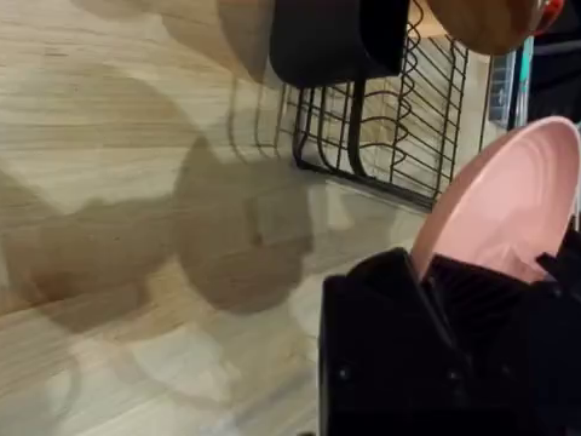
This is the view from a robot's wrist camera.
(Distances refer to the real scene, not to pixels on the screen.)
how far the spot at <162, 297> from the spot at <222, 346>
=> 7.7cm
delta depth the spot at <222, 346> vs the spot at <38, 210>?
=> 11.1cm
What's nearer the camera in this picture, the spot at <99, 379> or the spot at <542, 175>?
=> The spot at <542, 175>
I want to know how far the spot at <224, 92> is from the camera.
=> 35.8cm
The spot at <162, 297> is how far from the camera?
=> 32.9cm
